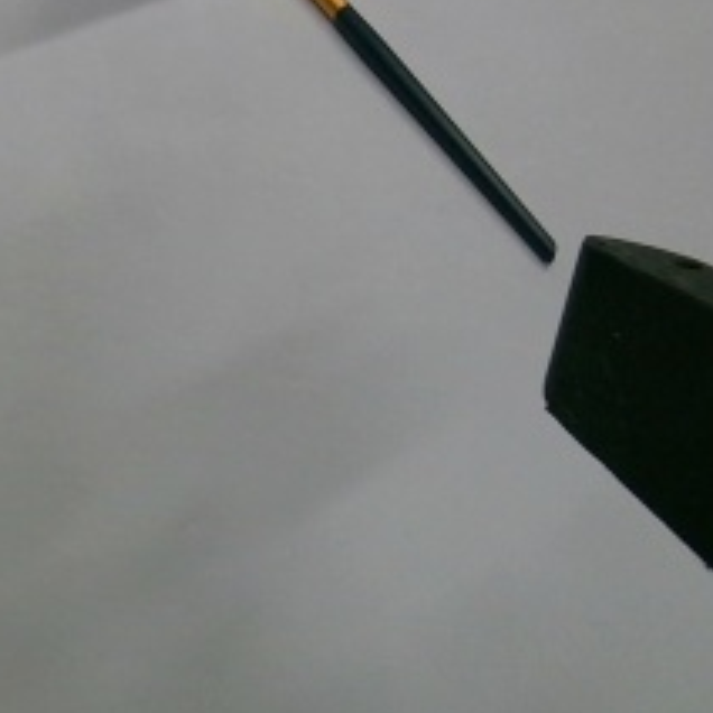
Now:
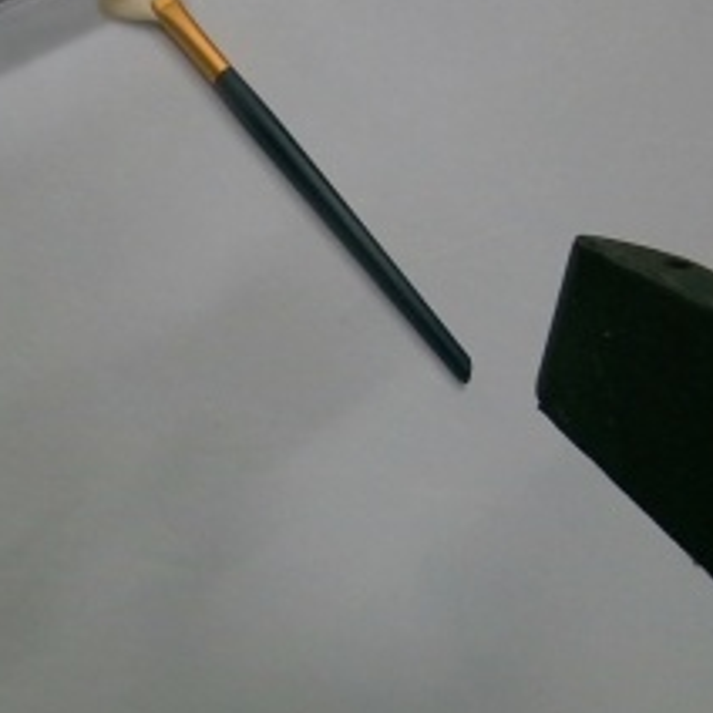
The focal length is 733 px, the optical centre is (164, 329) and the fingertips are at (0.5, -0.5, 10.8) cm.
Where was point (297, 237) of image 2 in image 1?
[406, 152]
